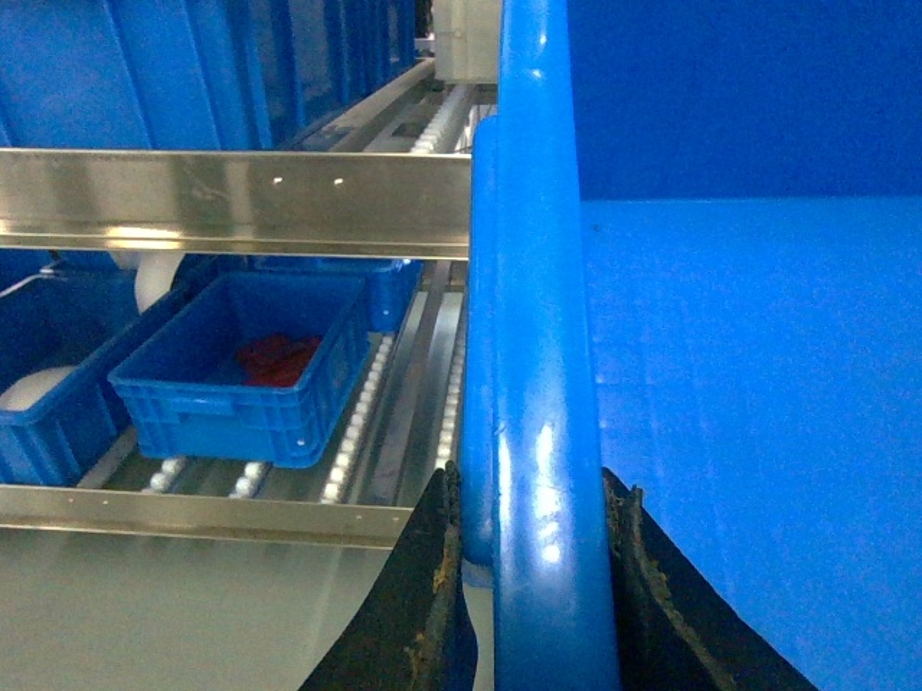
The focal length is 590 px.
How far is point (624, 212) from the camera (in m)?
0.30
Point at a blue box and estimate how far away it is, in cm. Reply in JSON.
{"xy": [190, 403], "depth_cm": 89.6}
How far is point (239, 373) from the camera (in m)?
1.18
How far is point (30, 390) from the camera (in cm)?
102.4
